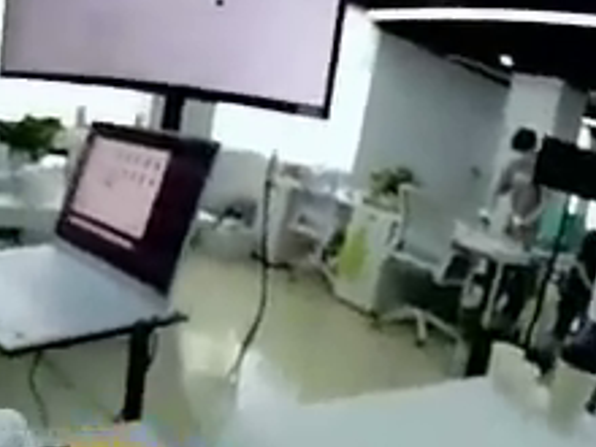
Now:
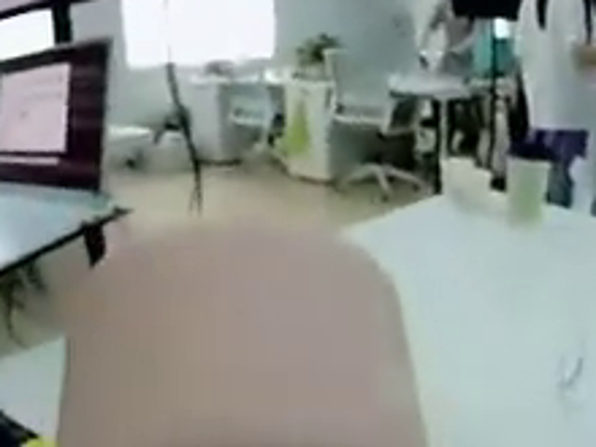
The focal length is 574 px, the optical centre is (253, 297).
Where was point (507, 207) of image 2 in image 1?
[548, 407]
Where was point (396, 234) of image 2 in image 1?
[438, 411]
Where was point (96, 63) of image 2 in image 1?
[196, 160]
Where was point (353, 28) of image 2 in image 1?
[432, 167]
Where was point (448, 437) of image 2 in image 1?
out of view
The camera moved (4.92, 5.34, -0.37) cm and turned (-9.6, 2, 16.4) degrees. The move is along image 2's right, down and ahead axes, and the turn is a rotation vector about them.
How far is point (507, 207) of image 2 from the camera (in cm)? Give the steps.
In image 1: (548, 407)
Lens distortion: too large to triangulate
Estimated depth ≈ 95.7 cm
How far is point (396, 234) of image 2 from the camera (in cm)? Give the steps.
In image 1: (438, 411)
Lens distortion: too large to triangulate
Estimated depth ≈ 93.5 cm
